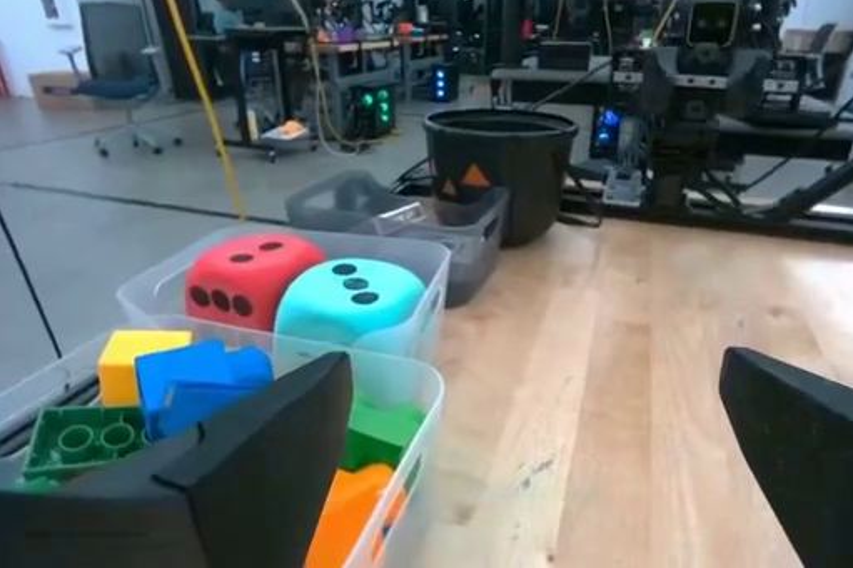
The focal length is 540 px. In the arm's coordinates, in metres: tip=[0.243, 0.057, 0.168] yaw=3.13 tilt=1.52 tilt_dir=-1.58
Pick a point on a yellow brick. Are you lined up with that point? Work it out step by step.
Yellow brick: pixel (117, 370)
Going straight down, the gripper lands: below the picture
Error right in the picture ≈ -0.191 m
Error up in the picture ≈ 0.134 m
Picture right, in the arm's axes = (cos(yaw), sin(yaw)) = (cos(3.13), sin(3.13)) = (-1.000, 0.012)
Picture up, in the arm's axes = (-sin(yaw), cos(yaw)) = (-0.012, -1.000)
Move = error right × picture right + error up × picture up = -0.191 × (-1.000, 0.012) + 0.134 × (-0.012, -1.000) = (0.189, -0.136) m
Goal = tip + move = (0.243, 0.057) + (0.189, -0.136) = (0.432, -0.079) m
Length of the move = √(0.189² + (-0.136)²) = 0.233 m
Lined up (within 0.02 m)? 0.233 ≥ 0.02, so no
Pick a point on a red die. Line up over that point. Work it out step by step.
Red die: pixel (242, 273)
Going straight down, the gripper lands: below the picture
Error right in the picture ≈ -0.172 m
Error up in the picture ≈ 0.242 m
Picture right, in the arm's axes = (cos(yaw), sin(yaw)) = (cos(3.13), sin(3.13)) = (-1.000, 0.012)
Picture up, in the arm's axes = (-sin(yaw), cos(yaw)) = (-0.012, -1.000)
Move = error right × picture right + error up × picture up = -0.172 × (-1.000, 0.012) + 0.242 × (-0.012, -1.000) = (0.169, -0.244) m
Goal = tip + move = (0.243, 0.057) + (0.169, -0.244) = (0.412, -0.187) m
Length of the move = √(0.169² + (-0.244)²) = 0.297 m
Lined up to begin with (within 0.02 m)? 0.297 ≥ 0.02, so no
